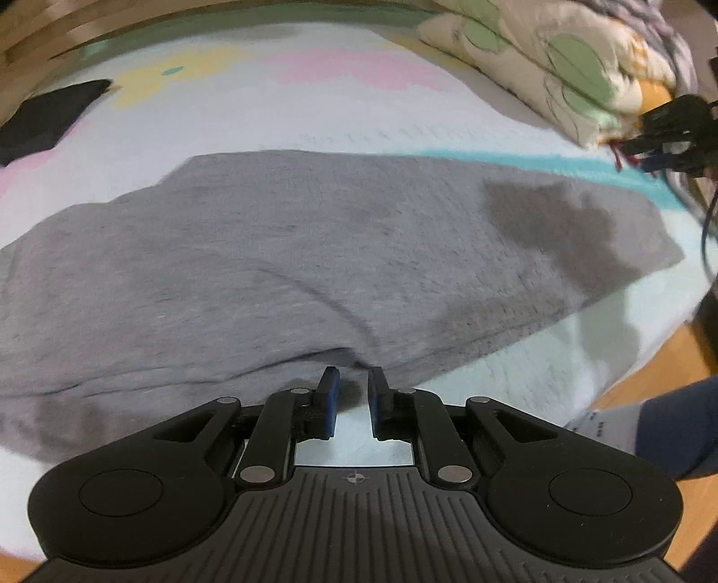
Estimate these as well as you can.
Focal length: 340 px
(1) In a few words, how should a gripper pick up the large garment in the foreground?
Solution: Pinch a fabric edge and lift gently.
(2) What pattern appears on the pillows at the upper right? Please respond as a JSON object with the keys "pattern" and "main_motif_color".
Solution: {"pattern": "floral", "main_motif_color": "green"}
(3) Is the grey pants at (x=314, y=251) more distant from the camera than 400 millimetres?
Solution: no
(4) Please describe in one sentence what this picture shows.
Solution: A black two-fingered gripper faces a pair of grey pants lying on a bed with a pastel floral cover, with patterned pillows and another dark gripper-like device at the upper right.
